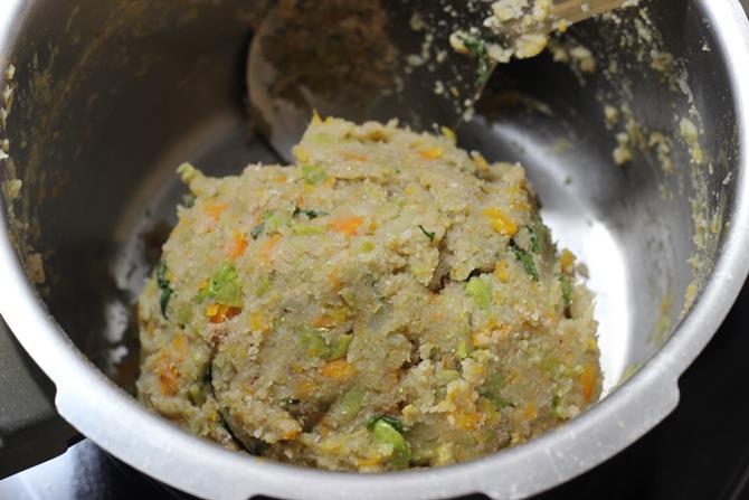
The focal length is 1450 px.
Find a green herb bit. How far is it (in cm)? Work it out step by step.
Position in the image: (163, 285)
Endpoints: (162, 257), (166, 317)
Span in pixels = sqrt((166 - 162)^2 + (317 - 257)^2) = 60 px
True span ≈ 1.8 cm
Depth = focal length * true span / span in pixels = 1450 * 1.8 / 60 = 43.5 cm
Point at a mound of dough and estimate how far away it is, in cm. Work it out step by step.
Position in the image: (366, 308)
Endpoints: (141, 301), (590, 311)
Span in pixels = sqrt((590 - 141)^2 + (311 - 301)^2) = 449 px
True span ≈ 13.2 cm
Depth = focal length * true span / span in pixels = 1450 * 13.2 / 449 = 42.6 cm
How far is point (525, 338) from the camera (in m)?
0.42
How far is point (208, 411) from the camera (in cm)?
43.0
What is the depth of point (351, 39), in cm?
51.4
